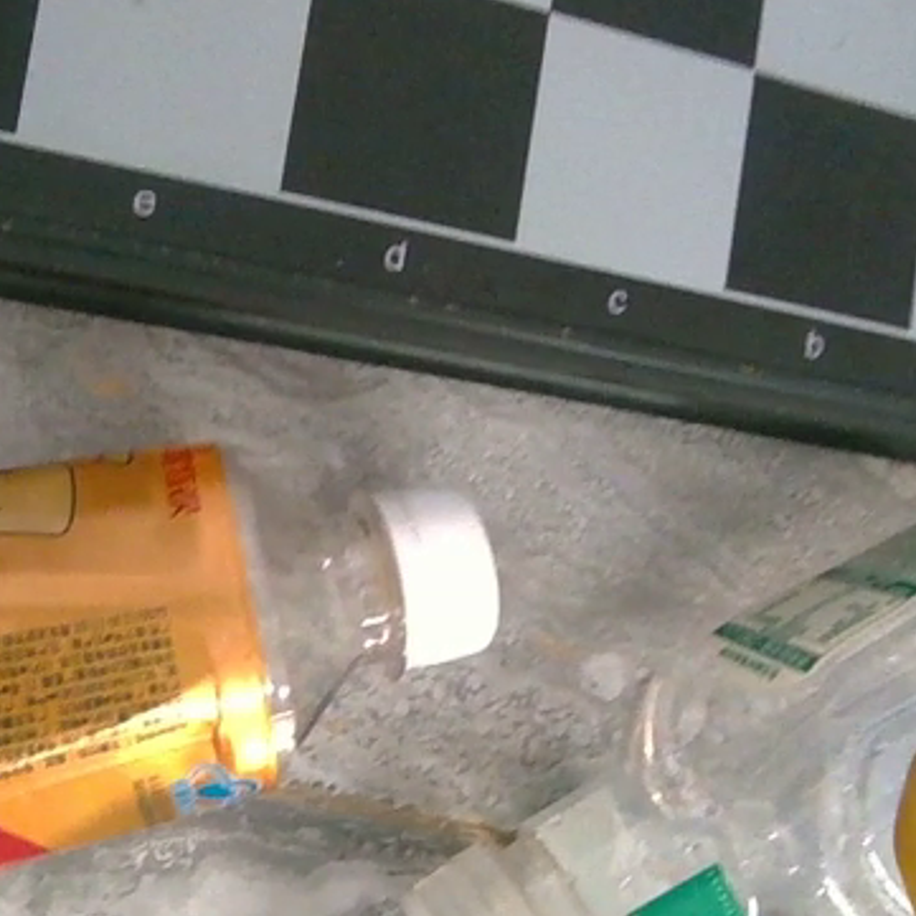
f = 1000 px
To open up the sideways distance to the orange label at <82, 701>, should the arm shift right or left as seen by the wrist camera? right
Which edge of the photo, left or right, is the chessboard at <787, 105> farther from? left
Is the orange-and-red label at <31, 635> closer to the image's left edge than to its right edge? yes
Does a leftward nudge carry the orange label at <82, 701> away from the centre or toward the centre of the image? away from the centre
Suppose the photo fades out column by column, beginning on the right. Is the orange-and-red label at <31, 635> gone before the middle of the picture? no
